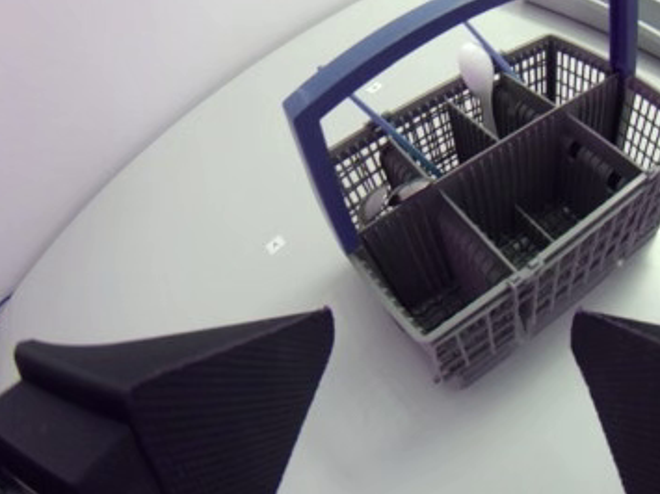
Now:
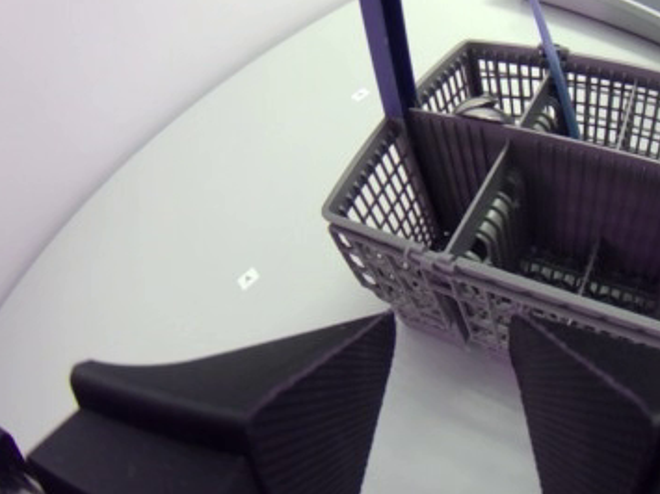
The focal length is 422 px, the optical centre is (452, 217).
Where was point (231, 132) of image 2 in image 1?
[253, 118]
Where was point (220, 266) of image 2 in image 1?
[246, 235]
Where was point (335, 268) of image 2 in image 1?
hidden
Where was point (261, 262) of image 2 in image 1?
[283, 232]
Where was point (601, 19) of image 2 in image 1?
[591, 25]
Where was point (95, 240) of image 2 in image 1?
[124, 212]
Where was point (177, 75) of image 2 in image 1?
[201, 62]
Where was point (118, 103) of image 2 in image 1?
[145, 87]
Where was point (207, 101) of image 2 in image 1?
[229, 87]
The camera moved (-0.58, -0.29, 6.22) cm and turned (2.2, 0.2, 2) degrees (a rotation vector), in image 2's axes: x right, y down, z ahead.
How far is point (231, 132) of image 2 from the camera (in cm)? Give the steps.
Same point in image 1: (253, 118)
Lens distortion: too large to triangulate
Estimated depth: about 45.1 cm
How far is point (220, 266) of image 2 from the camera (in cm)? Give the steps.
Same point in image 1: (246, 235)
Lens distortion: too large to triangulate
Estimated depth: about 32.6 cm
